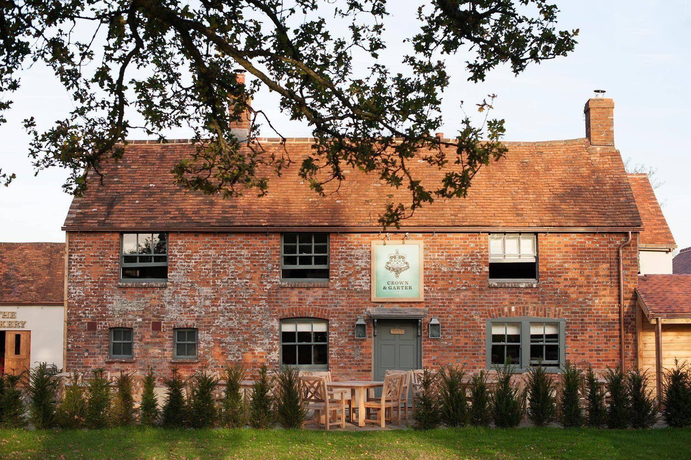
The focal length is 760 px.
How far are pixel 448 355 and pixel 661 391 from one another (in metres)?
5.65

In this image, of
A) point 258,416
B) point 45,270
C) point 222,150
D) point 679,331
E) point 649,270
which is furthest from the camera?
point 45,270

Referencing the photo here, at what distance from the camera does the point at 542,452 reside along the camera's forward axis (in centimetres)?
1173

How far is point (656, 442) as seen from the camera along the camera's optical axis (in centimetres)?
1243

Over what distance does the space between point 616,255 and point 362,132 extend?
11.2m

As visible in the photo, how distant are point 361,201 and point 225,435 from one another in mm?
9061

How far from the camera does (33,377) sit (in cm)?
1413

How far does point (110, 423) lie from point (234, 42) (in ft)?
23.8

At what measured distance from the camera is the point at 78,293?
20.0 metres

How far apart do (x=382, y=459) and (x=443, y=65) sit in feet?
19.6

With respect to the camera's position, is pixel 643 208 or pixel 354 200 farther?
pixel 643 208

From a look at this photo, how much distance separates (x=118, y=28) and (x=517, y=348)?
13.2 meters

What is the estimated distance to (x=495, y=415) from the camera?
14.0m

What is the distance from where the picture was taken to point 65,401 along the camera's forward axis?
1392 centimetres

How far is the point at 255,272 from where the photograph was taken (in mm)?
19828

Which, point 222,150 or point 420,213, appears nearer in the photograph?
point 222,150

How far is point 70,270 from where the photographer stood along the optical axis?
2011 centimetres

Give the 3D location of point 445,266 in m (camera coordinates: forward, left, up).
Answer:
(19.67, -2.59, -0.94)

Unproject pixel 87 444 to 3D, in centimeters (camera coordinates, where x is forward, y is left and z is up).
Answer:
(1221, 414, -345)

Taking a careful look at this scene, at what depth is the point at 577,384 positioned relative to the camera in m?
14.2

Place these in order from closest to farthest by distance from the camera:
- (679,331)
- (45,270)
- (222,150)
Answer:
(222,150) → (679,331) → (45,270)

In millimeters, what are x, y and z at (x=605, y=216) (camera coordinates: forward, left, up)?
(19969, -6835, 359)

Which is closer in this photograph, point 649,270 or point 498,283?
point 498,283
